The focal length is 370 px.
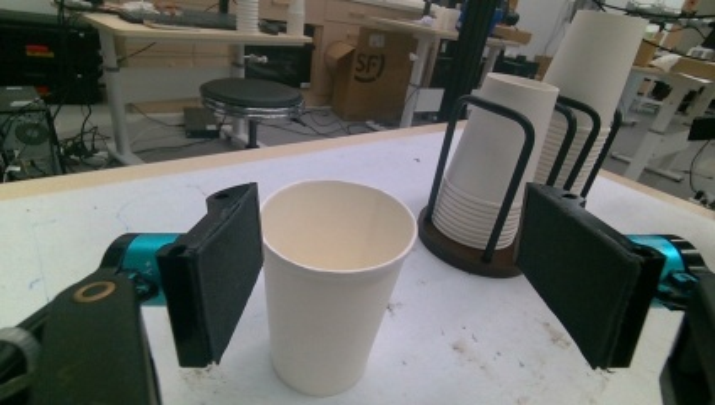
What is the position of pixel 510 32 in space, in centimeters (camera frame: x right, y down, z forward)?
(101.0, -112.4, 241.2)

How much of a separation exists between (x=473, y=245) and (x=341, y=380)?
0.551 ft

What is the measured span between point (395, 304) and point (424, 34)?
7.257 ft

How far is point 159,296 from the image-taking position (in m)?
0.069

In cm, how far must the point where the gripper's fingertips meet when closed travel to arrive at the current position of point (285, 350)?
9.9

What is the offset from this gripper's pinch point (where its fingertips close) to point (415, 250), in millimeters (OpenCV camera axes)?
(40, 33, 198)

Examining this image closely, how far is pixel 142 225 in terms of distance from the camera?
28.6cm

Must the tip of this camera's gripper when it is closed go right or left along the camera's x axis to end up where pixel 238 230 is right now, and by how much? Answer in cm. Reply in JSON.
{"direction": "left", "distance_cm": 3.7}

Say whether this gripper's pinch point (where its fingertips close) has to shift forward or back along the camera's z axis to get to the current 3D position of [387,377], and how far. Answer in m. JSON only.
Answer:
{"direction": "forward", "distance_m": 0.088}

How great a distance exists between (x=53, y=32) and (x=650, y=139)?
357.3 centimetres

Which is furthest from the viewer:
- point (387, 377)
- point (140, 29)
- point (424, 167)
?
point (140, 29)

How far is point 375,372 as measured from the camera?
0.203 meters

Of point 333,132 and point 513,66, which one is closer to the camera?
point 333,132

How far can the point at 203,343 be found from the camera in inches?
2.71

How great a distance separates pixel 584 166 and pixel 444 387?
246mm

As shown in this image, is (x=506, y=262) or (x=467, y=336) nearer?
(x=467, y=336)

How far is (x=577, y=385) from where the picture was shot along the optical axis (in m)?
0.216

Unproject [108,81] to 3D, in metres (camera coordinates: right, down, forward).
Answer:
(-1.004, -0.487, 1.464)

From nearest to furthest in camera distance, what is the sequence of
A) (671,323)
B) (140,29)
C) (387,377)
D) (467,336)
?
(387,377)
(467,336)
(671,323)
(140,29)

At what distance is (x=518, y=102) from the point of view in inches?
10.13

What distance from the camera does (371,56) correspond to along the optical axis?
2.611m

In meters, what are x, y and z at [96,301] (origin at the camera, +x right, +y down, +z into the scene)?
(-0.040, 0.015, 0.056)

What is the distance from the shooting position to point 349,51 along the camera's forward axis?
2599 mm

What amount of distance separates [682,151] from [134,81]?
139.59 inches

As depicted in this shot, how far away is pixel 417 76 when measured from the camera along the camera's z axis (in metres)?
2.303

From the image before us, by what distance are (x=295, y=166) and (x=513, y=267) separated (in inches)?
9.94

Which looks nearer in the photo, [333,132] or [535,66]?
[333,132]
